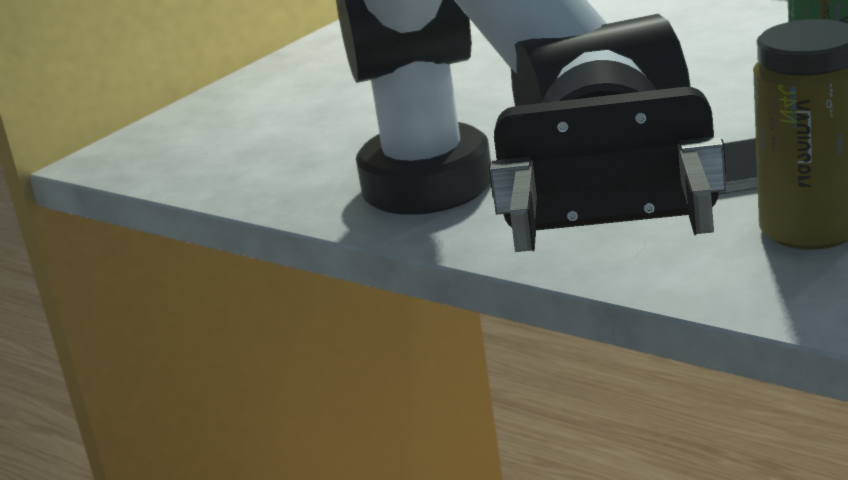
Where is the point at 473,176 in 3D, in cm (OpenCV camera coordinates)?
(3.5, -4.5, 99.7)

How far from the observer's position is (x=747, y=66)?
3.836 ft

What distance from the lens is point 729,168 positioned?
0.976m

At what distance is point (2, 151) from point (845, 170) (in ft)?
2.240

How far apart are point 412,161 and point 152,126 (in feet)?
1.110

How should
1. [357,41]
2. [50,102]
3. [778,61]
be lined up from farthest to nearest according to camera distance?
[50,102] → [357,41] → [778,61]

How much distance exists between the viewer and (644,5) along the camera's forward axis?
1.352m

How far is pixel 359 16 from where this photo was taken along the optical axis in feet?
3.083

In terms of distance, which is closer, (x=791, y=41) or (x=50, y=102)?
(x=791, y=41)

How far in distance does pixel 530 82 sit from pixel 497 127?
13.9cm

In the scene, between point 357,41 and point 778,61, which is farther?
point 357,41

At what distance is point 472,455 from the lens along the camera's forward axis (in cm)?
179.5

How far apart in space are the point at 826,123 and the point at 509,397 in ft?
4.660

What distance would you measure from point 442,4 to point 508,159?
1.164ft

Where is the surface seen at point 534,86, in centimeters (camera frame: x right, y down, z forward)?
(5.9, -8.2, 74.8)

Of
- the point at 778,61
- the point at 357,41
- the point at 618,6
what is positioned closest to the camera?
the point at 778,61

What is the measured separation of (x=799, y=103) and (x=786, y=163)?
4.1 cm

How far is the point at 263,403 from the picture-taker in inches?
57.37

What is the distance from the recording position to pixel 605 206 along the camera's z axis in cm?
62.5

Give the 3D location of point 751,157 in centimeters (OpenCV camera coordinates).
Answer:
(23.0, -5.8, 98.7)

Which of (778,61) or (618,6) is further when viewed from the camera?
(618,6)

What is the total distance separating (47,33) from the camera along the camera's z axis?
1164 millimetres

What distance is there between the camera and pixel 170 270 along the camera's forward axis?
4.332ft
